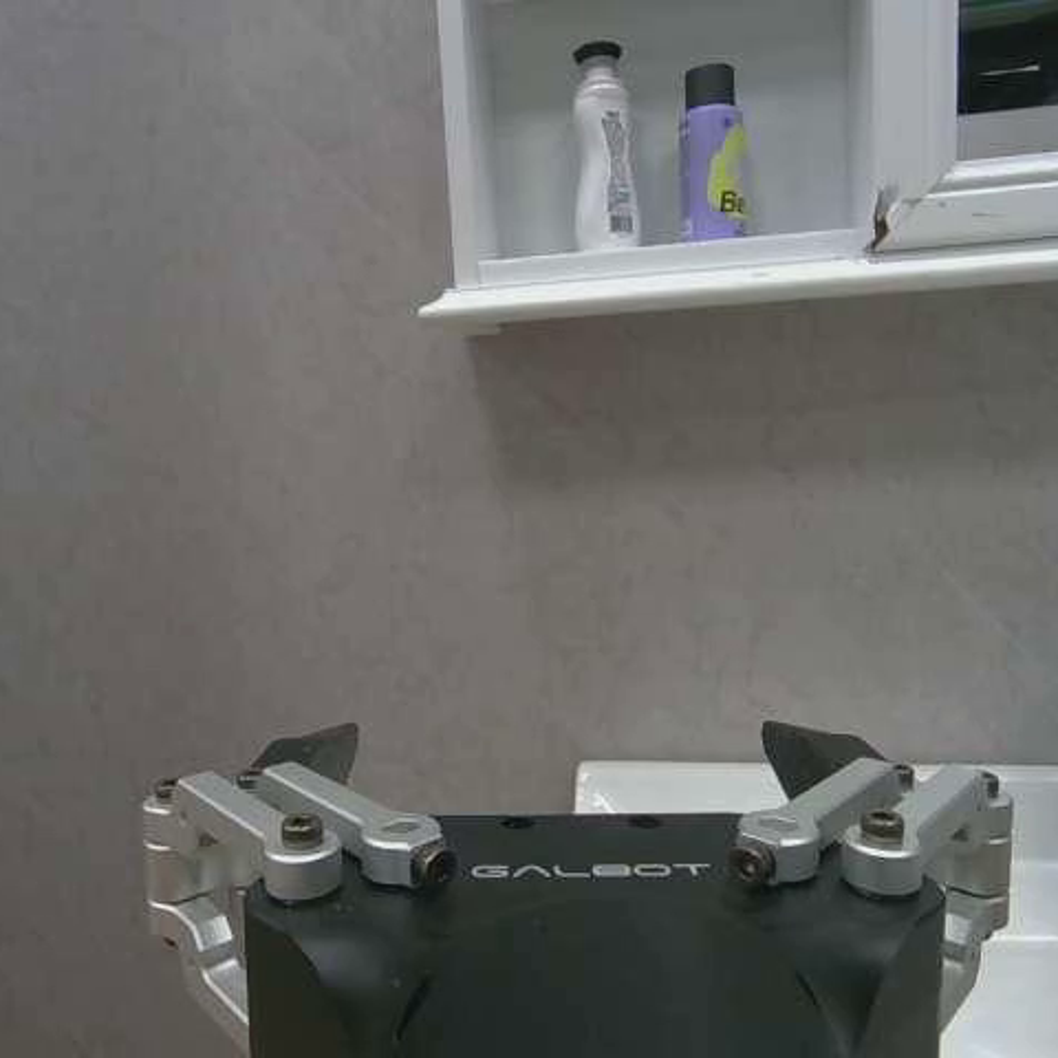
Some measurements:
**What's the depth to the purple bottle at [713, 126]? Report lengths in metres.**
The depth is 0.58 m.

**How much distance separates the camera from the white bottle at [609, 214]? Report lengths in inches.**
About 24 in.

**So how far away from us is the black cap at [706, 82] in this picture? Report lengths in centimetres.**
About 58 cm from the camera.

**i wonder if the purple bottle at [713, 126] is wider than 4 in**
no

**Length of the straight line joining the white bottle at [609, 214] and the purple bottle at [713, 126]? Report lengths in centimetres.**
Close to 9 cm.

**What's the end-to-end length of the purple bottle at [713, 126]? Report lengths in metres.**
0.12 m, roughly.

